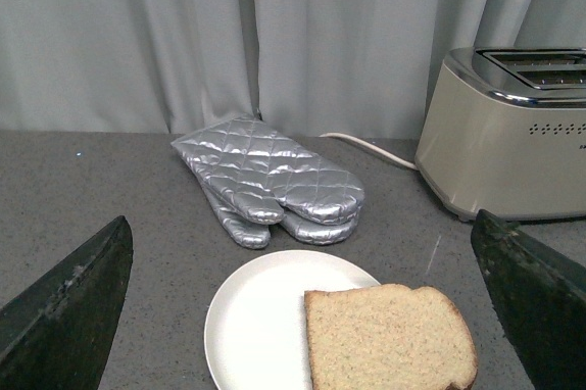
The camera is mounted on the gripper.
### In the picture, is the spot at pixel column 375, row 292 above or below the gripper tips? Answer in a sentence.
The spot at pixel column 375, row 292 appears below the gripper tips in the picture.

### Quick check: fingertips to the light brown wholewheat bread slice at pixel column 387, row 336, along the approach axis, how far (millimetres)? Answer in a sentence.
In the pointing direction, the distance still to close between the jaws and the light brown wholewheat bread slice at pixel column 387, row 336 is 148 mm.

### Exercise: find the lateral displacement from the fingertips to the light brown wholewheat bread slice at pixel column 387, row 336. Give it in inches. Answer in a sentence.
Measured sideways from the fingers, the position of the light brown wholewheat bread slice at pixel column 387, row 336 is 4.1 in to the right.

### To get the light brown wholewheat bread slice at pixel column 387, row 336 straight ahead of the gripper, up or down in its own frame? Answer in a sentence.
In the tool frame, pointing straight at the light brown wholewheat bread slice at pixel column 387, row 336 requires the gripper to move down.

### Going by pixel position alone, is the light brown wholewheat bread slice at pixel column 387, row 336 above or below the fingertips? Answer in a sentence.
The light brown wholewheat bread slice at pixel column 387, row 336 appears below the fingertips in the 2D image.

